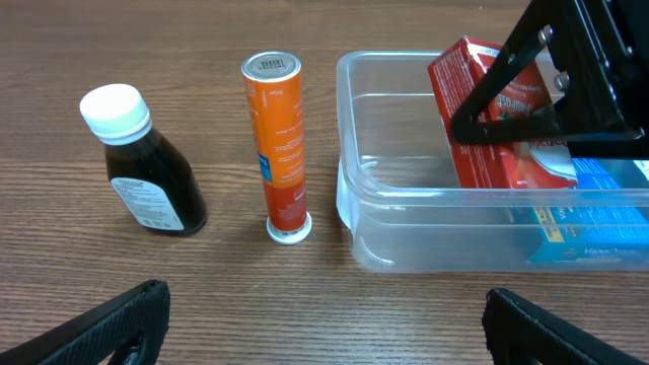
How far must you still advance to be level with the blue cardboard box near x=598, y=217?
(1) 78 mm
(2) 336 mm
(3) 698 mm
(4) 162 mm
1
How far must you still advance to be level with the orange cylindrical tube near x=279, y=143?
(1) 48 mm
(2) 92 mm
2
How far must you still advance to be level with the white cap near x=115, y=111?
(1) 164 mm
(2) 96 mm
2
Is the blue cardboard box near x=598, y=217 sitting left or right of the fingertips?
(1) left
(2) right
2
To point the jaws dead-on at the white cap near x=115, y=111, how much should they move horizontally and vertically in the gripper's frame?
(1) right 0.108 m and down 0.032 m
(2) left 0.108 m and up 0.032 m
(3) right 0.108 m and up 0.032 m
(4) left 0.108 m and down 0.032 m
2
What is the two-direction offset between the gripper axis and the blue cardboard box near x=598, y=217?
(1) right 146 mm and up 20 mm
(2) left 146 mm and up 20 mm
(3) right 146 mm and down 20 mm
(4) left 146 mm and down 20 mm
3
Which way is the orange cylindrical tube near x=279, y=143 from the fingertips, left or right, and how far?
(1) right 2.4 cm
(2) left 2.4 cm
2
